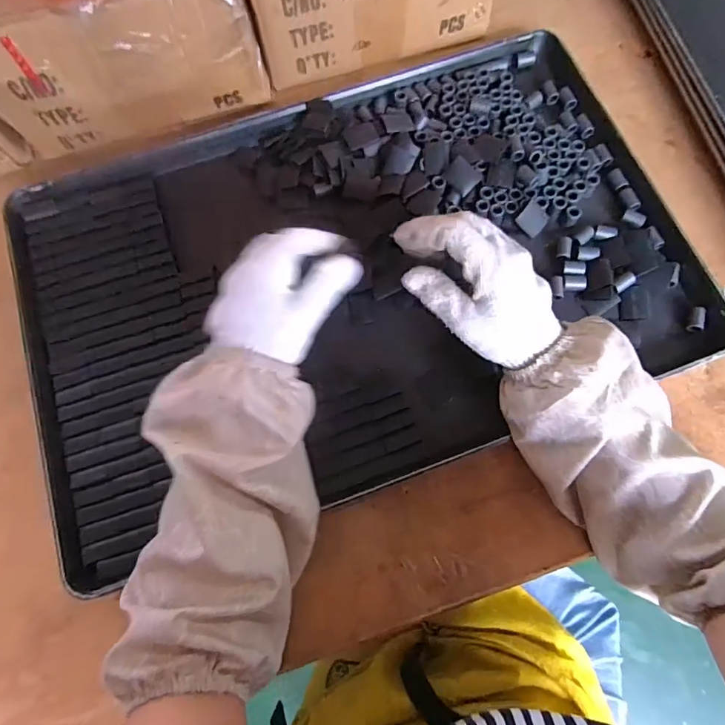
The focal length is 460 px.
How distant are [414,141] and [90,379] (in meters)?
0.38

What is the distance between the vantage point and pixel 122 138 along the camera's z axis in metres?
0.52

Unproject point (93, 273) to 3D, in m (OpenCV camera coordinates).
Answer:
(-0.253, -0.083, 0.462)

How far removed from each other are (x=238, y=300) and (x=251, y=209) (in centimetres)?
17.8

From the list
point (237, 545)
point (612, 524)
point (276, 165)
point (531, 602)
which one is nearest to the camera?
point (237, 545)

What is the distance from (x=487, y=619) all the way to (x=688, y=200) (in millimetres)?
474

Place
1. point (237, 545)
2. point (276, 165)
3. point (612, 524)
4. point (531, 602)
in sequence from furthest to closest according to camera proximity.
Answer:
point (276, 165)
point (531, 602)
point (612, 524)
point (237, 545)

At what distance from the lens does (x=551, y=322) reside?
13.19 inches

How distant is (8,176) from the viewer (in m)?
0.51

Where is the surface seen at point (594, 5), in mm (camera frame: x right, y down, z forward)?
(277, -423, 545)

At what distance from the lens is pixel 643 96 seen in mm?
495

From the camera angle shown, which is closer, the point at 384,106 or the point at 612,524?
the point at 612,524

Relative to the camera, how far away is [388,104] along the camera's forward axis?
0.50 m

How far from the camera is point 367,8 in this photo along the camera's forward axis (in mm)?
463

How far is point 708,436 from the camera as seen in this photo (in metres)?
0.38

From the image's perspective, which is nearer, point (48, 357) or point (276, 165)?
point (48, 357)

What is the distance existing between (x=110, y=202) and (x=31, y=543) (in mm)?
325

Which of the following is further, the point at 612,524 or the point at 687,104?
the point at 687,104

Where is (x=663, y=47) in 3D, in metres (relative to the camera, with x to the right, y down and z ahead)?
(0.322, -0.336, 0.481)

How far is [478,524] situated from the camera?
37.5 centimetres

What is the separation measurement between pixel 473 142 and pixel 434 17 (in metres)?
0.15

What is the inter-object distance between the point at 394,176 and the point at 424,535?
0.34 m

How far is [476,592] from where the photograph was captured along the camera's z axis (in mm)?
356
